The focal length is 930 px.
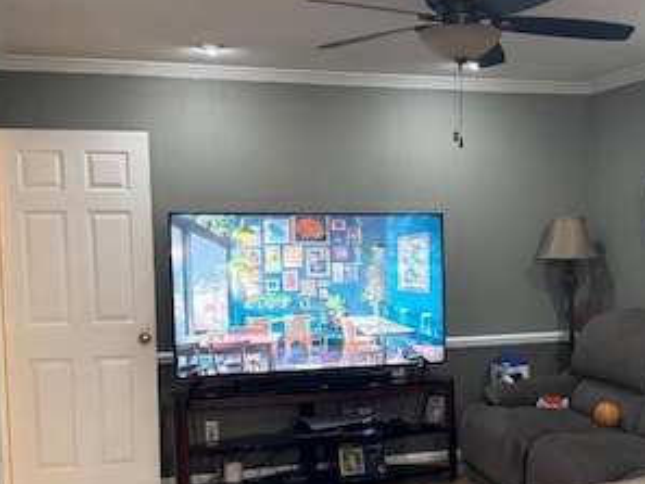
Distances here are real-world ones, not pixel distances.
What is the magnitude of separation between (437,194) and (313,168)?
791 millimetres

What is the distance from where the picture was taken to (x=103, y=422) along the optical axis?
5129mm

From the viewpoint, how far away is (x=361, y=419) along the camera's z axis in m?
5.29

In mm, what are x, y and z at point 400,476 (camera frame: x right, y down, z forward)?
(456, 1370, 5311)

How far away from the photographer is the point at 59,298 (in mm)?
5093

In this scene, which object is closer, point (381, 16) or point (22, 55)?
point (381, 16)

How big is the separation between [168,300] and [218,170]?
2.60 feet

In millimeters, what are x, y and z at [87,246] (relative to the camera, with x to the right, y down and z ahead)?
(-1227, 34, 5116)

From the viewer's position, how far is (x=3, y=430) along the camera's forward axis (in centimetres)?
498

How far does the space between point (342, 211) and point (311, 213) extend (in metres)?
0.33

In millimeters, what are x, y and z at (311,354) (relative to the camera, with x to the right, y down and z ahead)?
(-56, 638, 5219)

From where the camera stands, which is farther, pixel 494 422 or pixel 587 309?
pixel 587 309

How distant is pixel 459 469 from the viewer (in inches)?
217

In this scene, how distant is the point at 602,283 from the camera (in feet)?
19.1

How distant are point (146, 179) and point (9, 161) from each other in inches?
26.4

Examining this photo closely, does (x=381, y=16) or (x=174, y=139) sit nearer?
(x=381, y=16)

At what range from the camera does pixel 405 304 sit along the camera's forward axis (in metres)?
5.36

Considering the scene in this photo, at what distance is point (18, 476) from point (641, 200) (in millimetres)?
3819

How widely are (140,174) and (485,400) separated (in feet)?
7.79

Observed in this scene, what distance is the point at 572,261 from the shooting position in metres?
5.88

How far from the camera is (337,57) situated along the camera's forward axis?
16.9 ft
